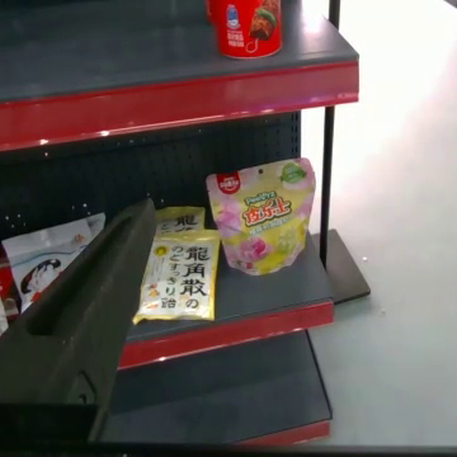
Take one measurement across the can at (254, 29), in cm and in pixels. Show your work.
Actual span ≈ 6.2 cm
Opposite edges: (216, 29), (281, 29)
Apparent span = 281 - 216 = 65 px
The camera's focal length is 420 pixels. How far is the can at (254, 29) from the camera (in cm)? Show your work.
Depth = focal length · actual span / apparent span = 420 · 6.2 / 65 = 40.1 cm
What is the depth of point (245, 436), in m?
0.964
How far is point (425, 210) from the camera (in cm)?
170.6
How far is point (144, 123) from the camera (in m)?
0.387
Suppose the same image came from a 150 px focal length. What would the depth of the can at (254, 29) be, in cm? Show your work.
Depth = focal length · actual span / apparent span = 150 · 6.2 / 65 = 14.3 cm
